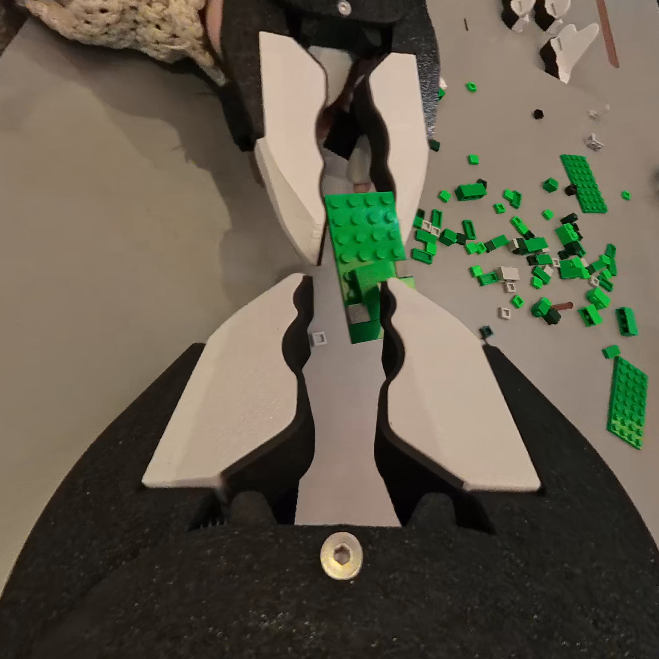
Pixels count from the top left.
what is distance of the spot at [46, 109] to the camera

7.9 inches

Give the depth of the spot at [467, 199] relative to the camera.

11.0 inches

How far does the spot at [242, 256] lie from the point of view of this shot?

8.4 inches

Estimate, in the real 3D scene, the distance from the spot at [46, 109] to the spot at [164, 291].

4.9 inches

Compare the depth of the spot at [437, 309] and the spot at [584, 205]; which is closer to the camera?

The spot at [437, 309]

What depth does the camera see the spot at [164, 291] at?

7.7 inches

